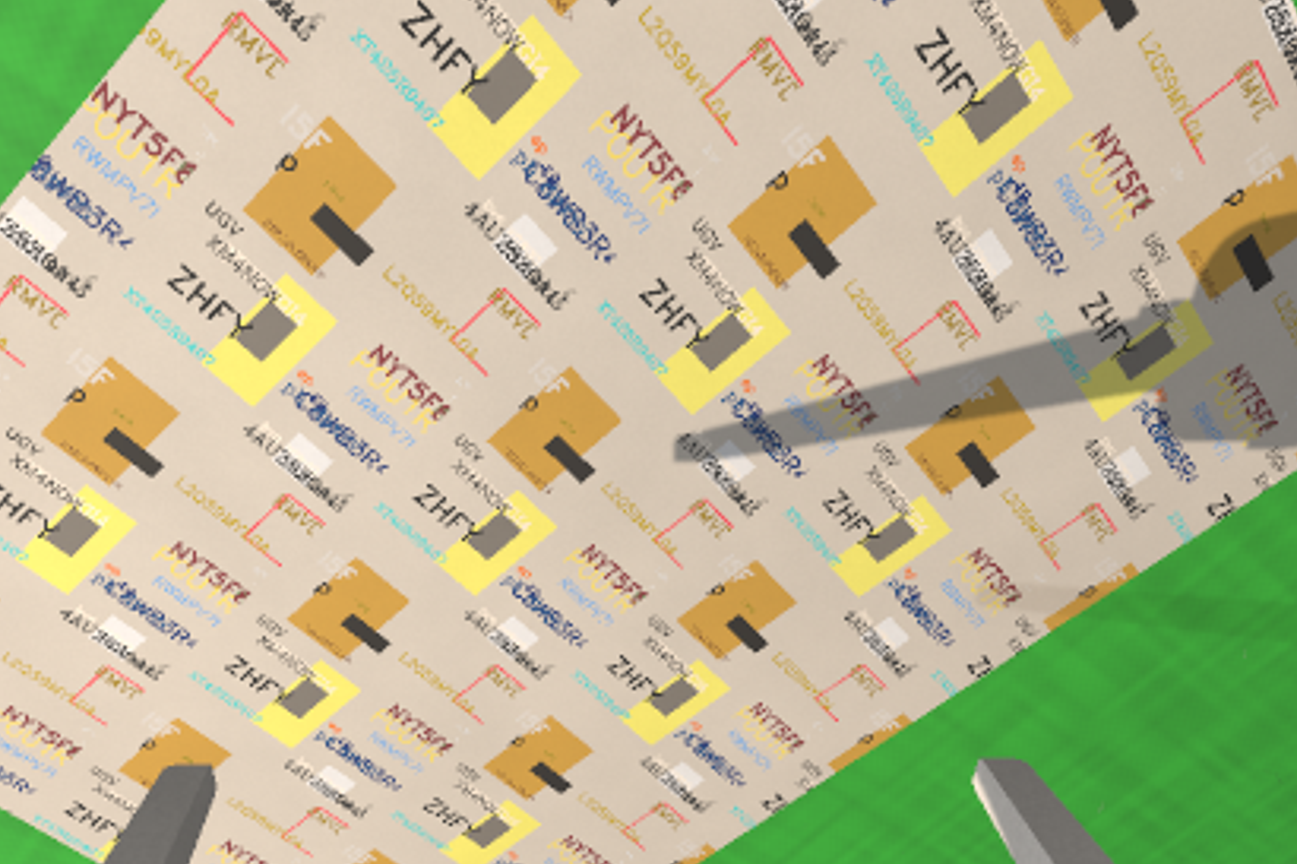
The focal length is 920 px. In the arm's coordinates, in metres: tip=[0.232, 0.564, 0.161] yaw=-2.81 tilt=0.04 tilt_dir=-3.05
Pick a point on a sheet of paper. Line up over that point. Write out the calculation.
Sheet of paper: pixel (570, 394)
Where the gripper would land: (560, 520)
Error right in the image: about 0.002 m
Error up in the image: about 0.028 m
Image right, in the arm's axes = (cos(yaw), sin(yaw)) = (cos(-2.81), sin(-2.81)) = (-0.946, -0.326)
Image up, in the arm's axes = (-sin(yaw), cos(yaw)) = (0.326, -0.946)
Move = error right * image right + error up * image up = 0.002 * (-0.946, -0.326) + 0.028 * (0.326, -0.946) = (0.007, -0.027) m
New position = tip + move = (0.232, 0.564) + (0.007, -0.027) = (0.239, 0.537) m
Distance to move = sqrt(0.007^2 + (-0.027)^2) = 0.028 m
Lined up before the move (within 0.02 m)? 0.028 >= 0.02, so no
